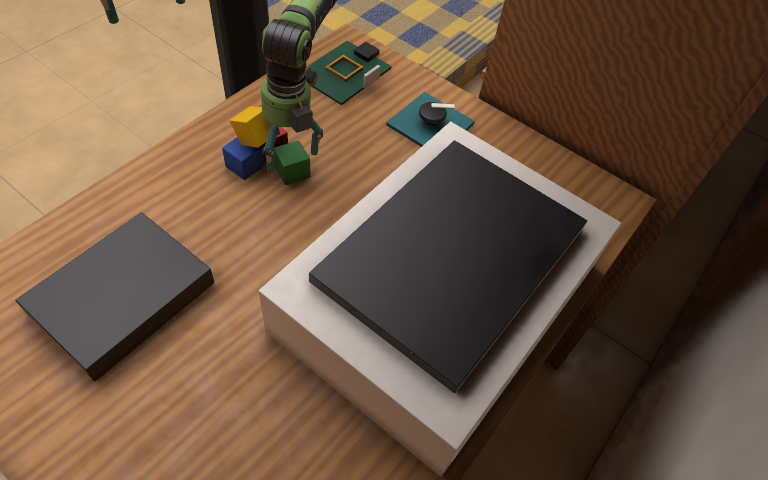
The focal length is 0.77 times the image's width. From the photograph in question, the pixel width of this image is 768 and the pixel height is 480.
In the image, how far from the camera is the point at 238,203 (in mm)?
1140

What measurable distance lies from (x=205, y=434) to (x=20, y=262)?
46.0 cm

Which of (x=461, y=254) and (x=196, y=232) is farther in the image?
(x=196, y=232)

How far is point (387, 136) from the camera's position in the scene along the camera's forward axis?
1279 mm

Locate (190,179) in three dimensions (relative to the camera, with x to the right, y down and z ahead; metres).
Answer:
(-0.376, -0.118, 1.165)

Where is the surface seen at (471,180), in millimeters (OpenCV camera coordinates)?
(148, -101, 1013)

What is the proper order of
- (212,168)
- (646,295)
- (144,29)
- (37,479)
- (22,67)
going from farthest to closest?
(144,29)
(22,67)
(646,295)
(212,168)
(37,479)

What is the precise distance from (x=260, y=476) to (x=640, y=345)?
1493 mm

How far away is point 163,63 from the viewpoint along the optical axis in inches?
101.23

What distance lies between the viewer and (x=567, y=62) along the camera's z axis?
1193 millimetres

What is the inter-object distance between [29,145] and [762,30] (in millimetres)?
2318

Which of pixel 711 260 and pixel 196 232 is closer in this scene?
pixel 196 232

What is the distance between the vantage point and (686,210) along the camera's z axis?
2319 mm

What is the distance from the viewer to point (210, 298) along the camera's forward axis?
101.5 cm

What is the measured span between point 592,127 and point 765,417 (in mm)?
650

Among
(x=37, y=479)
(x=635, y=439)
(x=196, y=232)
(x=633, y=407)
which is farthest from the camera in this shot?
(x=633, y=407)

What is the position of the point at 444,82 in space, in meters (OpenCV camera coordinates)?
(0.141, -0.368, 1.400)

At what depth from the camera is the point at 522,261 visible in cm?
92.3

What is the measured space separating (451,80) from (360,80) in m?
1.158

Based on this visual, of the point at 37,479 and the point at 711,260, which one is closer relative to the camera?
the point at 37,479

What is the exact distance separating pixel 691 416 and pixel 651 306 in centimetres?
96.9

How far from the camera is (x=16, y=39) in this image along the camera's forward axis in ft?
8.479

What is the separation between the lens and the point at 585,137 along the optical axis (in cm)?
127.5
